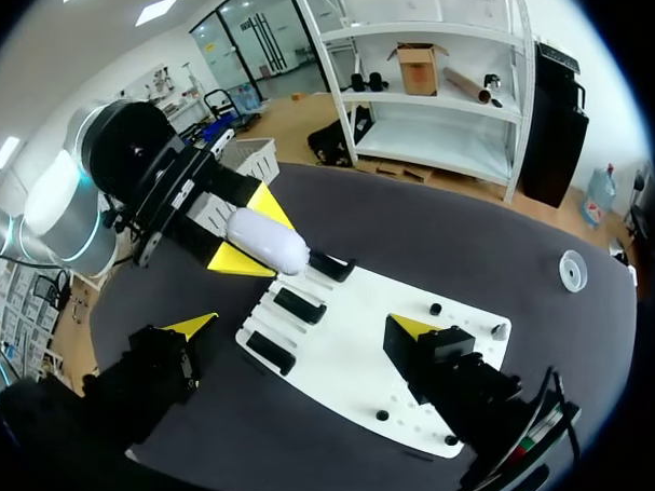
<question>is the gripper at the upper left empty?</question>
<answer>no, it's holding a white rounded object between its yellow fingertips.</answer>
<question>The spot at (x=267, y=240) is how far from the camera in cm? Leave out the unit.</question>
<answer>11.9</answer>
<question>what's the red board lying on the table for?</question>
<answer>the board is white, not red</answer>
<question>How do the point at (x=234, y=101) and the point at (x=296, y=280) compare, which is closer to the camera?</question>
<answer>point at (x=296, y=280)</answer>
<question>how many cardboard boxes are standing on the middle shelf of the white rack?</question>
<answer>just one</answer>
